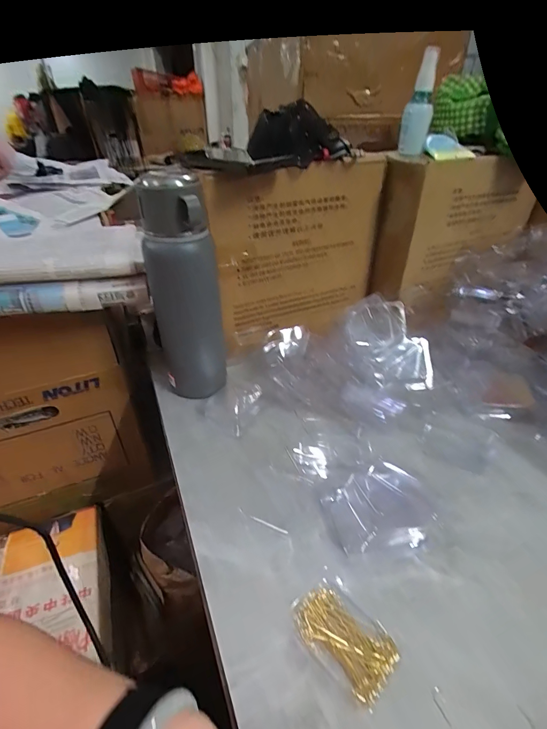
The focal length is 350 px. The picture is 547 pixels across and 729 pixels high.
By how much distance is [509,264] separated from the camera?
56.4 centimetres

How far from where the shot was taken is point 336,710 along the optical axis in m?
0.238

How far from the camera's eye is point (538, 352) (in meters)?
0.547

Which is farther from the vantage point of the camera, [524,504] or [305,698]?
[524,504]

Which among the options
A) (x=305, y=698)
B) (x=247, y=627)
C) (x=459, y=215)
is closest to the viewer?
(x=305, y=698)

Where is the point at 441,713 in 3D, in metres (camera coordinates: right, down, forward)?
(0.113, 0.234, 0.236)

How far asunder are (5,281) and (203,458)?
304 mm

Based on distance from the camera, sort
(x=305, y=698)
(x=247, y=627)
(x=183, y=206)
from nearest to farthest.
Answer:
1. (x=305, y=698)
2. (x=247, y=627)
3. (x=183, y=206)

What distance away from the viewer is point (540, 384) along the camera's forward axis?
49.7 cm

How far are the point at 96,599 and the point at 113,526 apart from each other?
0.630 feet

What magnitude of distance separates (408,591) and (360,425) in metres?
0.186

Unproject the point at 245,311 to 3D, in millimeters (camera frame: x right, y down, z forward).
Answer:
(-44, -82, 551)

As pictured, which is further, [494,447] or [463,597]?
[494,447]

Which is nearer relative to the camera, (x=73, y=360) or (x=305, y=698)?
(x=305, y=698)

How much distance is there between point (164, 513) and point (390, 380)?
1.623 ft

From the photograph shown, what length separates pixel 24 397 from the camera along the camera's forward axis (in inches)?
21.60

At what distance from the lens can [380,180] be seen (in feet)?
1.753

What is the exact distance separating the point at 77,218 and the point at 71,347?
17.01 inches

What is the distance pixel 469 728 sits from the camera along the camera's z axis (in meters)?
0.231

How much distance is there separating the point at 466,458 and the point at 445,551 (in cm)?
12.3

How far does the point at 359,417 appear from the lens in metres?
0.452

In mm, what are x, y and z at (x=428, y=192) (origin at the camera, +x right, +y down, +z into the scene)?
(221, -244, 500)

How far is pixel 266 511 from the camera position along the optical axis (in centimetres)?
36.0
